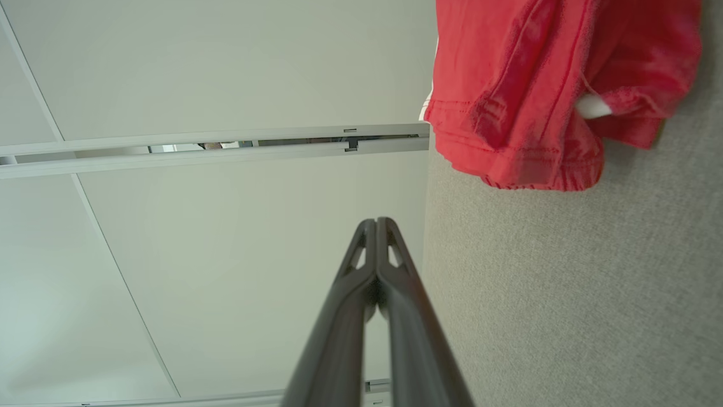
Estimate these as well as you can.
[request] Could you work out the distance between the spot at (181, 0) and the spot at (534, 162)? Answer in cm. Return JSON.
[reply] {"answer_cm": 86.7}
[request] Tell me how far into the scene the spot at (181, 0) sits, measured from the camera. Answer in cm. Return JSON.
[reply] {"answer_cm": 70.1}
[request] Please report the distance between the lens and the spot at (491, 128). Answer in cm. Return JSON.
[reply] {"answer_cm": 14.6}
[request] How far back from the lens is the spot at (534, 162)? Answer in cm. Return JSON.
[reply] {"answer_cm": 14.4}
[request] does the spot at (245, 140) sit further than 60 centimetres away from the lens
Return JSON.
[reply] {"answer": true}
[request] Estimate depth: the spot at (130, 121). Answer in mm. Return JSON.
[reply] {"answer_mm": 799}
